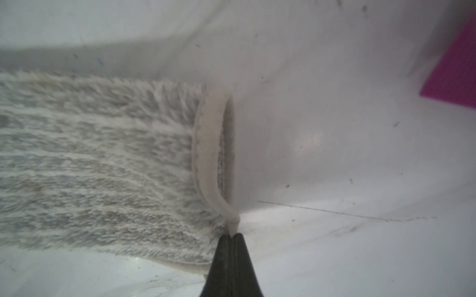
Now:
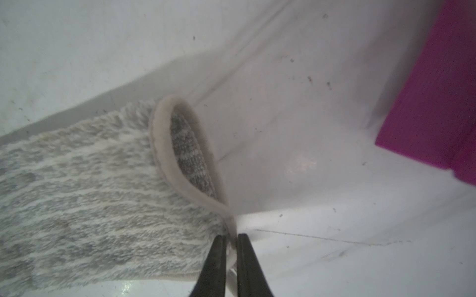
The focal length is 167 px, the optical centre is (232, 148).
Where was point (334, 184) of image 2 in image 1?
[354, 150]
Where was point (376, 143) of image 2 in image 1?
[422, 93]
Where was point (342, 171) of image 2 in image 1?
[367, 133]
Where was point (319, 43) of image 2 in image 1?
out of view
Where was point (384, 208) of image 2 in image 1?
[412, 180]
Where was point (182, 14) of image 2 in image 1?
out of view
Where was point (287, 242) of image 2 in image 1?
[292, 215]
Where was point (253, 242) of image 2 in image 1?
[255, 214]
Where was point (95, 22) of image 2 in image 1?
out of view
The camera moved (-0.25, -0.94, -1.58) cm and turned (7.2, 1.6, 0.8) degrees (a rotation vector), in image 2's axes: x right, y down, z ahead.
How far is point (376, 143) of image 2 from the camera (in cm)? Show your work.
Same point in image 1: (422, 93)
Lens distortion: small
Without the rotation = (422, 93) rotated by (-7.2, -1.6, -0.8) degrees = (405, 114)
Shift in x = 405 - 376 = 29 px
Pixels from centre = 405 - 232 = 173 px
Depth = (focal length · move right - pixels from centre · move ahead) / shift = (167 · (-0.25) - 173 · (-1.58)) / 29 = (-41.75 - (-273.34)) / 29 = 231.59 / 29 = 8.0 cm
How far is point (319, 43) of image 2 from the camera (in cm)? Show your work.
Same point in image 1: out of view, so can't triangulate
Depth by eye ≈ 7.5 cm
